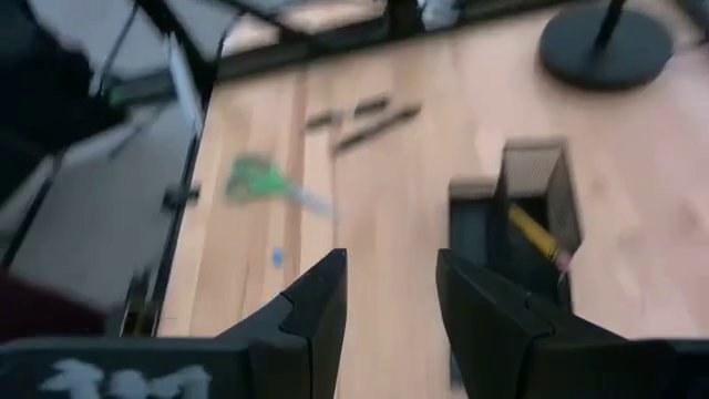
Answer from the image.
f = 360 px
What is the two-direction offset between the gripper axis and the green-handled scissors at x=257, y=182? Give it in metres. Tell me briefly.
Move the gripper 0.149 m left and 0.095 m down.
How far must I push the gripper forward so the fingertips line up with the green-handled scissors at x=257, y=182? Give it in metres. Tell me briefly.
0.384 m along the approach axis.
